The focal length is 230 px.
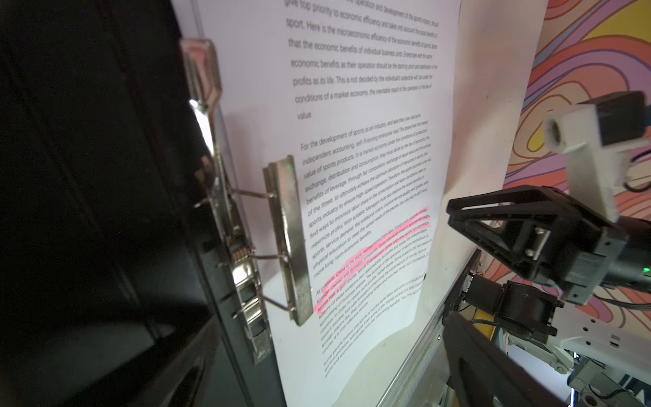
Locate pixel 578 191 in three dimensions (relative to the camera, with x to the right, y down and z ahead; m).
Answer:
(0.227, -0.008, 0.205)

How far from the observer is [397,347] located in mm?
296

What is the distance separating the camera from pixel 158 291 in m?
0.079

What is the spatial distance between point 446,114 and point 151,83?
22.7cm

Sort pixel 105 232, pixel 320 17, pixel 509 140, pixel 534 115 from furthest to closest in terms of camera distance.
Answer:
pixel 534 115 → pixel 509 140 → pixel 320 17 → pixel 105 232

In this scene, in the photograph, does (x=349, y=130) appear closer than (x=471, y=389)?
No

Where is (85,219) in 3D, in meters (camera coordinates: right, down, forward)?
(-0.066, 0.005, 0.062)

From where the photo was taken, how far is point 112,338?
0.073 metres

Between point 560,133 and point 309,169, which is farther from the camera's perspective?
point 560,133

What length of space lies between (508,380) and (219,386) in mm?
116

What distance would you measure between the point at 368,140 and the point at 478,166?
0.312 metres

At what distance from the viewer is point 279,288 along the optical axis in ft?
0.390

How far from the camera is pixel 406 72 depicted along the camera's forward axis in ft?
0.501

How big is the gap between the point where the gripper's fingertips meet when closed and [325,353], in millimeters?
93

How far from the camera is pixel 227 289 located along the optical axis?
9.8 centimetres

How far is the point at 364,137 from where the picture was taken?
13.8 cm

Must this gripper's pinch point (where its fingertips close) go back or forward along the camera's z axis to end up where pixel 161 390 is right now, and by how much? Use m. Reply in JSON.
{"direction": "back", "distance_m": 0.030}

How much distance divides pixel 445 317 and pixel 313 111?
1.577 feet

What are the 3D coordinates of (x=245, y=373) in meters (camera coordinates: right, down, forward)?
(-0.042, 0.084, 0.117)

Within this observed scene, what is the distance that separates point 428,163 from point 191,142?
0.198 metres

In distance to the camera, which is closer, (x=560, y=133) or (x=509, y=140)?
(x=560, y=133)

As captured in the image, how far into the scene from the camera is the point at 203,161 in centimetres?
7.8

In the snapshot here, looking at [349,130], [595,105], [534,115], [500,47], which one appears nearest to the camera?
[349,130]

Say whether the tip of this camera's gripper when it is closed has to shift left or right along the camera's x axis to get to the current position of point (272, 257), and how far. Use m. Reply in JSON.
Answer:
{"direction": "left", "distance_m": 0.025}

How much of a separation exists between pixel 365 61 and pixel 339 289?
136mm

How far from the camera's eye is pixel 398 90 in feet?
0.497

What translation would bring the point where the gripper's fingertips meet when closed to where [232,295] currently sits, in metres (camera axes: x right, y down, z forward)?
(-0.041, -0.011, 0.007)
